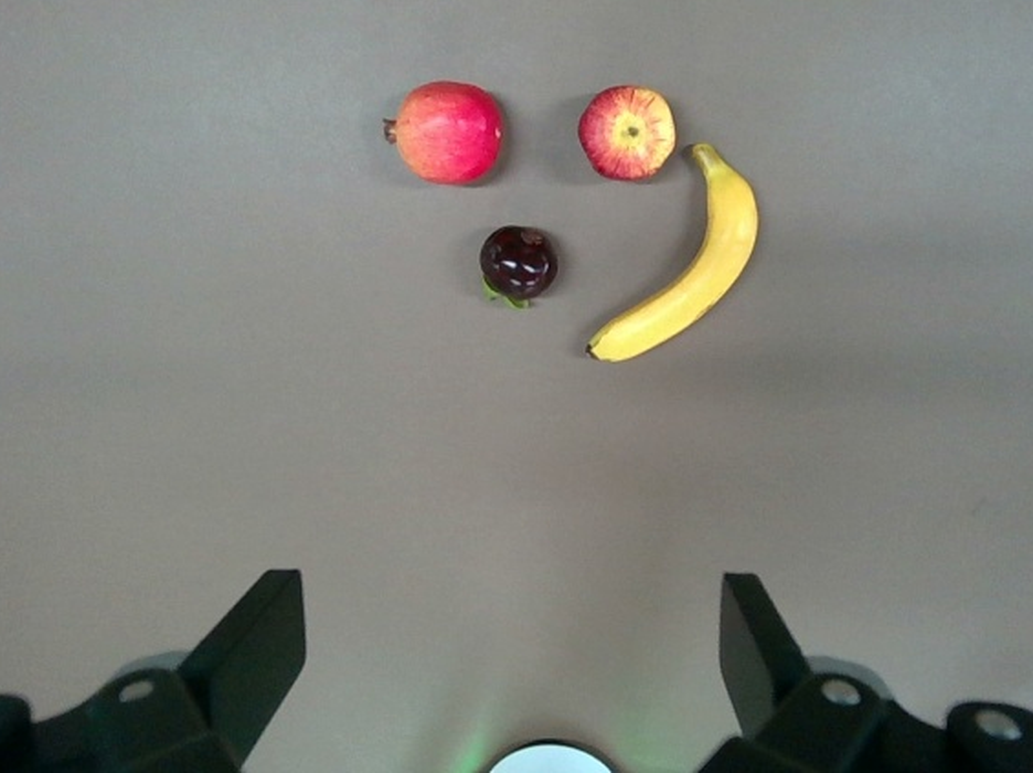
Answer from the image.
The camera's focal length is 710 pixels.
Where is the red-and-yellow apple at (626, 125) relative to the uniformly red round fruit at (447, 125) in the image, left or right?
=> right
Taking the uniformly red round fruit at (447, 125) as the fixed target, in which direction, right or left, must the banana travel within the frame?
=> left
Moving the banana toward the red-and-yellow apple: up or down, as seen in the picture?
=> up
To reach the banana, which vertical direction in the picture must the uniformly red round fruit at (447, 125) travel?
=> down
Considering only width, is the uniformly red round fruit at (447, 125) too wide to pass between fingers opened to 2 inches? Reply YES or NO.
=> YES
Is the red-and-yellow apple slimmer than 6 inches? Reply YES or NO.
=> YES
